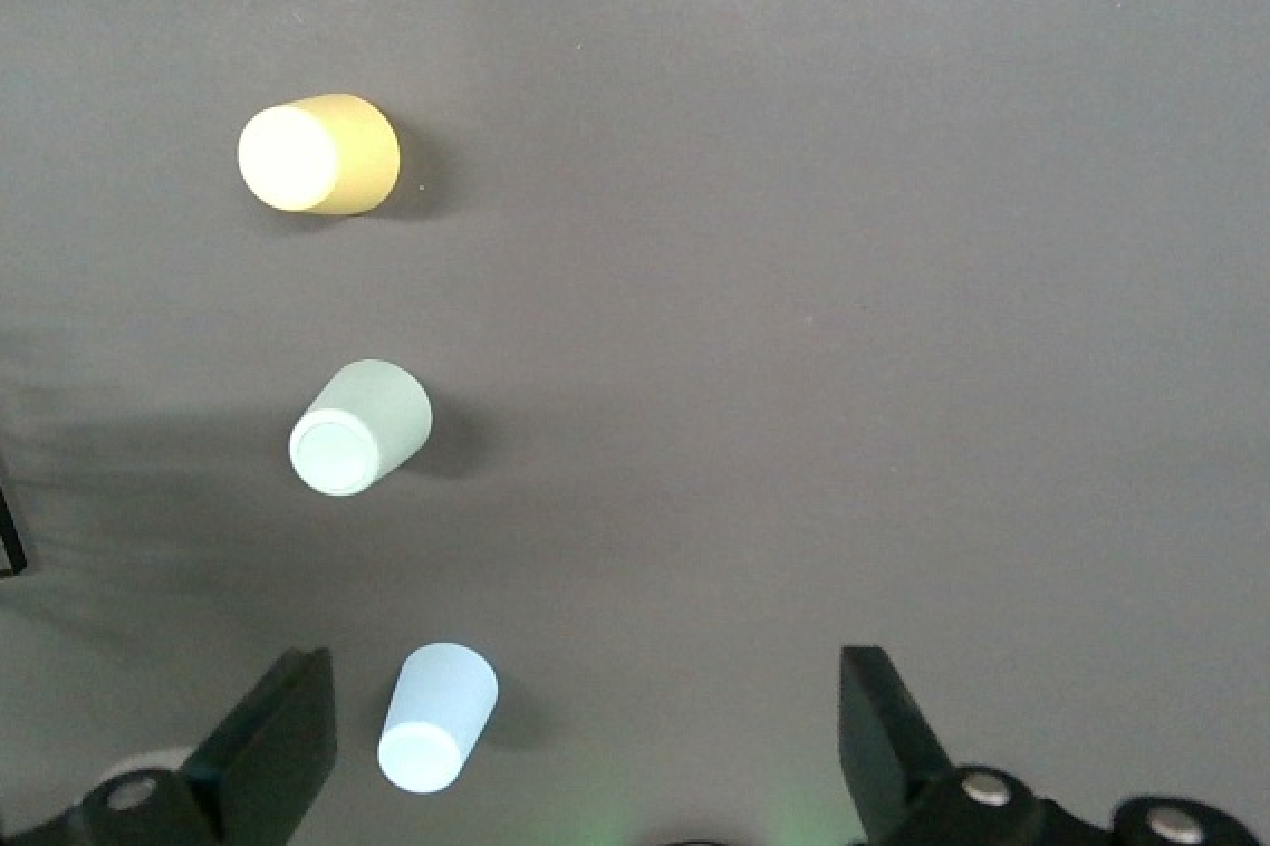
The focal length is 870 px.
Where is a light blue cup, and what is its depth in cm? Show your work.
Location: (440, 719)
Opposite edges: (399, 785), (468, 648)
Size in pixels = √((468 − 399)² + (785 − 648)²) = 153 px
True size ≈ 10.4 cm
Distance = focal length × true size ÷ size in pixels = 870 × 10.4 ÷ 153 = 59.1 cm
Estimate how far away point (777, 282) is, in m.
0.565
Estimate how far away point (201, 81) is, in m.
0.545
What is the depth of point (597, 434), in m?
0.599
